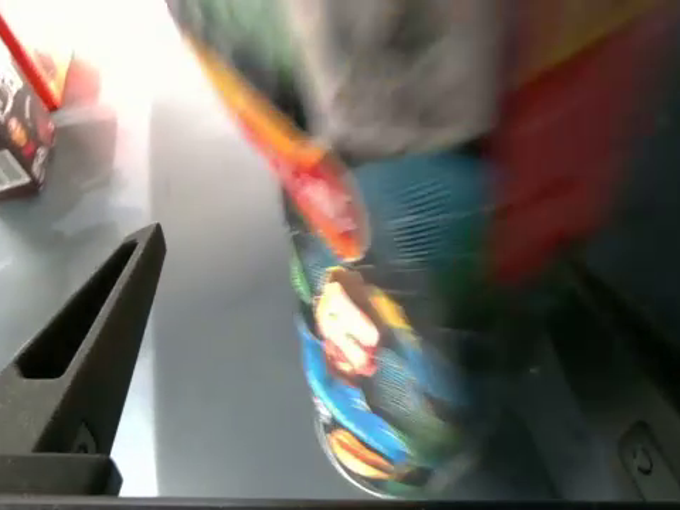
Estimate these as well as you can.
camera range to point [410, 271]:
80 mm
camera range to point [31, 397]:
69 mm
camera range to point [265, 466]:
190 mm
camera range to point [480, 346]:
95 mm
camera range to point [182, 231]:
273 mm
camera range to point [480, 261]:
78 mm
